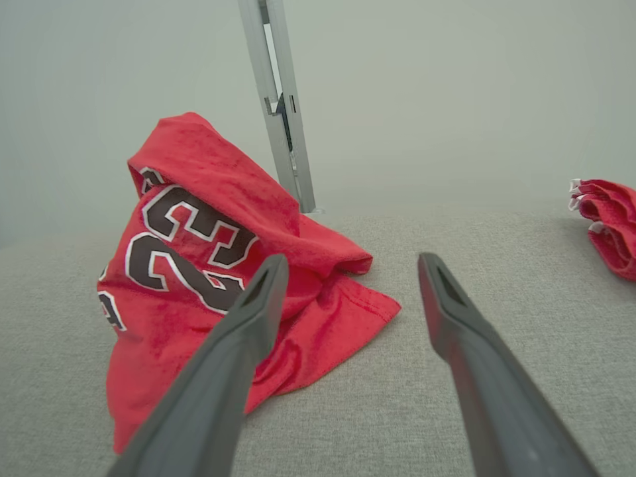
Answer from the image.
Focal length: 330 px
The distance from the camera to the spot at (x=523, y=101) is 61.8 cm.
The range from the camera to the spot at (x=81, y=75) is 72.4 cm.
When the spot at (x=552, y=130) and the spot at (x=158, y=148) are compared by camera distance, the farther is the spot at (x=552, y=130).
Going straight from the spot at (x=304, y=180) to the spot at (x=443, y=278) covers 70.1 cm.
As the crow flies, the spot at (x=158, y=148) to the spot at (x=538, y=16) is 69.0 cm.
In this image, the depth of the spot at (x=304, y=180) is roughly 77.6 cm.
